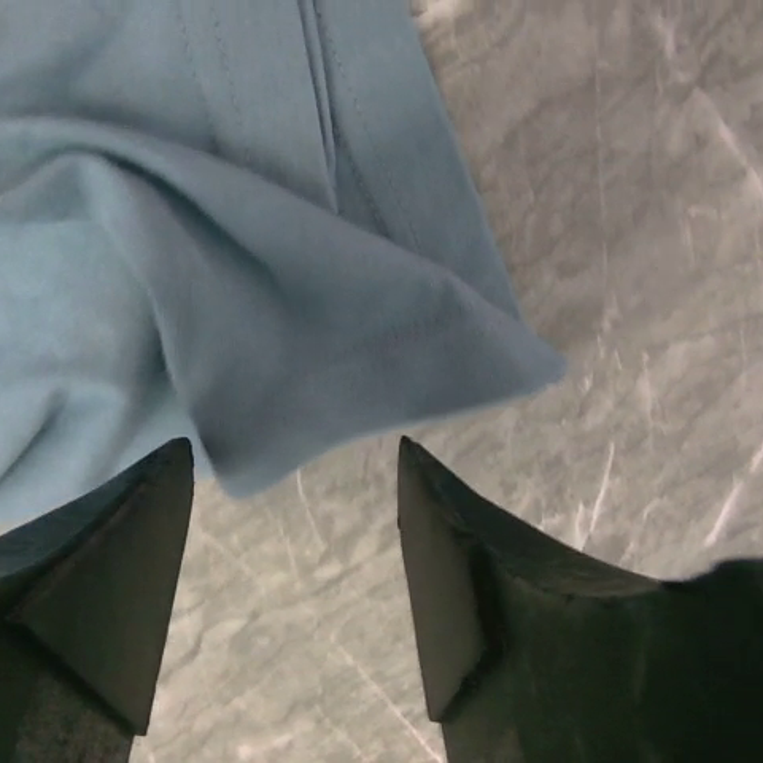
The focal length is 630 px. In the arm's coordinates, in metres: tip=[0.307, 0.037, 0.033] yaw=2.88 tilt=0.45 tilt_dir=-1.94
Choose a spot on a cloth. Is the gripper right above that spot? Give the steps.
Cloth: pixel (102, 229)
Where the gripper would land: (291, 427)
Gap right in the picture ≈ -0.041 m
Gap up in the picture ≈ 0.052 m
Picture right, in the arm's axes = (cos(yaw), sin(yaw)) = (cos(2.88), sin(2.88)) = (-0.966, 0.259)
Picture up, in the arm's axes = (-sin(yaw), cos(yaw)) = (-0.259, -0.966)
Move = gap right · picture right + gap up · picture up = -0.041 · (-0.966, 0.259) + 0.052 · (-0.259, -0.966) = (0.026, -0.061) m
New position = tip + move = (0.307, 0.037) + (0.026, -0.061) = (0.333, -0.024) m
Length of the move = √(0.026² + (-0.061)²) = 0.066 m
Lined up (within 0.02 m)? 0.066 ≥ 0.02, so no
